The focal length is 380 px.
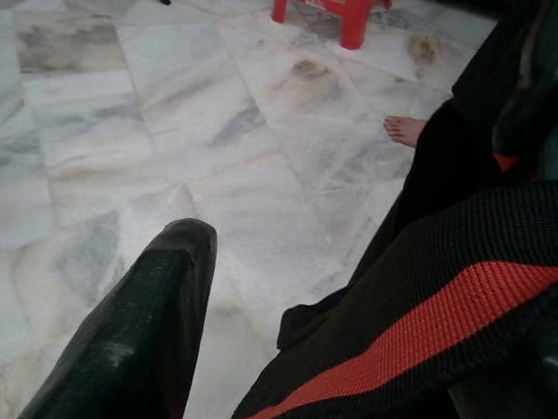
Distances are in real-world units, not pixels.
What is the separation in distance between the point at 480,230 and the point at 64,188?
37.79 inches

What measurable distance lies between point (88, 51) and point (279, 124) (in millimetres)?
598

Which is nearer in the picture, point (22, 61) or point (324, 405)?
point (324, 405)

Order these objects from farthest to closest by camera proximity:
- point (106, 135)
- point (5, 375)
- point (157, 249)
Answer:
point (106, 135) > point (5, 375) > point (157, 249)

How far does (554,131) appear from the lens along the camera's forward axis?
0.088m

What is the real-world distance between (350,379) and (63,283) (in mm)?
823

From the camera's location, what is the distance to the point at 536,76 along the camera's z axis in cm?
8.5

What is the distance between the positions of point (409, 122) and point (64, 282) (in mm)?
920

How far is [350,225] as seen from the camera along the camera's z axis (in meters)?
0.874

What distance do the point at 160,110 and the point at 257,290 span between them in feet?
1.807

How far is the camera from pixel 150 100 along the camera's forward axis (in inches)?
39.81

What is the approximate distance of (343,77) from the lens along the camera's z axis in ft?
3.680

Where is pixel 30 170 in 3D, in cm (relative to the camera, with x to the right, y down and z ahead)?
(-58.1, -9.1, 88.2)

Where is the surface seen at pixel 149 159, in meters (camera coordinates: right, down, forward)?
(-0.316, -0.121, 0.918)

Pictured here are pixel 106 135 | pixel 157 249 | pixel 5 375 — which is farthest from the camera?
pixel 106 135

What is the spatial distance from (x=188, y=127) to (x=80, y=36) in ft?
1.580

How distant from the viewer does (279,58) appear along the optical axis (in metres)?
1.140

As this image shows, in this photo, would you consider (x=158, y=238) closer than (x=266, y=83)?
Yes

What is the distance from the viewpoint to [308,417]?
7.3 centimetres

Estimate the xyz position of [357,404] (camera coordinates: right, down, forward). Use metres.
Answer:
(0.014, 0.035, 0.067)

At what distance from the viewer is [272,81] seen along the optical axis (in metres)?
1.087

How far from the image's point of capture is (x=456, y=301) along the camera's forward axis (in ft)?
0.201

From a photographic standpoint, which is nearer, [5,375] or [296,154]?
[5,375]
